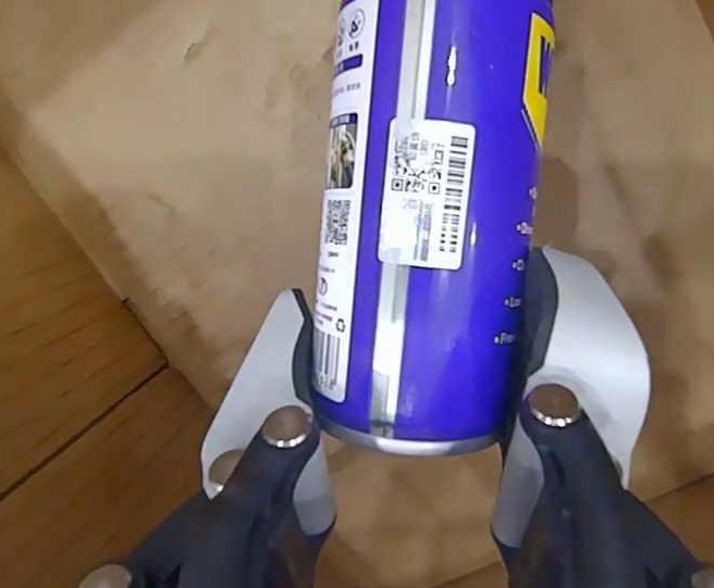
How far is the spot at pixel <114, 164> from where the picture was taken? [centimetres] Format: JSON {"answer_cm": 19.5}
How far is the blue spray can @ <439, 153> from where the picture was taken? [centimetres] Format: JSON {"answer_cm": 9.1}
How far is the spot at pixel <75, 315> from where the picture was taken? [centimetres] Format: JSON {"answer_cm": 18.7}
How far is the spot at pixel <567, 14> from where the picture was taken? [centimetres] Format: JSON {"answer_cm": 14.6}
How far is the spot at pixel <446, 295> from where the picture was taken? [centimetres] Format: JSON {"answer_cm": 9.8}
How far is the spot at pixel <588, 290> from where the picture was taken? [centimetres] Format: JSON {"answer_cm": 10.0}
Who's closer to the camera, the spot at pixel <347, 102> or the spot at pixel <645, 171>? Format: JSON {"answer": "spot at pixel <347, 102>"}
